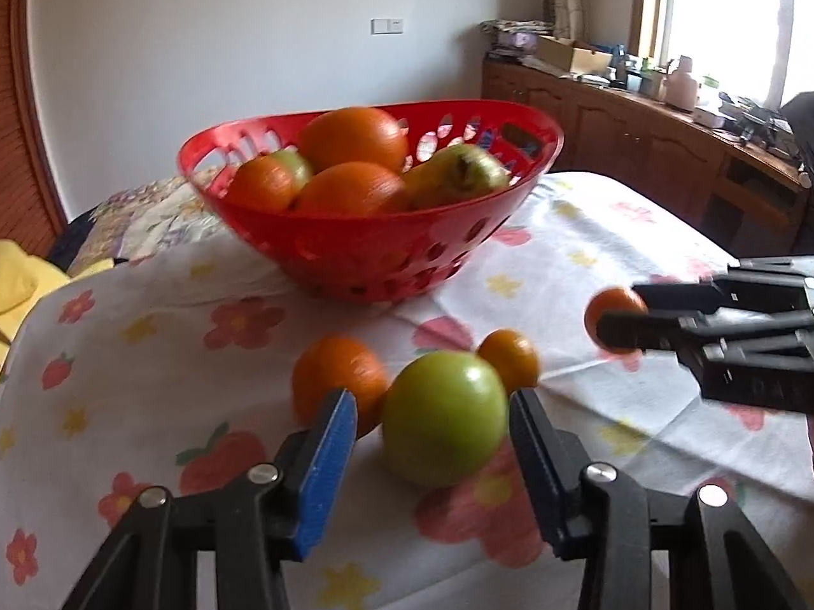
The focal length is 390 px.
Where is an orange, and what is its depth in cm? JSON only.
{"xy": [508, 351], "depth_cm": 17.7}
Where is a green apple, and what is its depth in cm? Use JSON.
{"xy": [444, 411], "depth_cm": 13.0}
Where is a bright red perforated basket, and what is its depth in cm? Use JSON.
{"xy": [380, 256], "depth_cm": 17.7}
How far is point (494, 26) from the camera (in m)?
1.713
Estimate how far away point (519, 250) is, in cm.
29.9
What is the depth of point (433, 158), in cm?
20.3
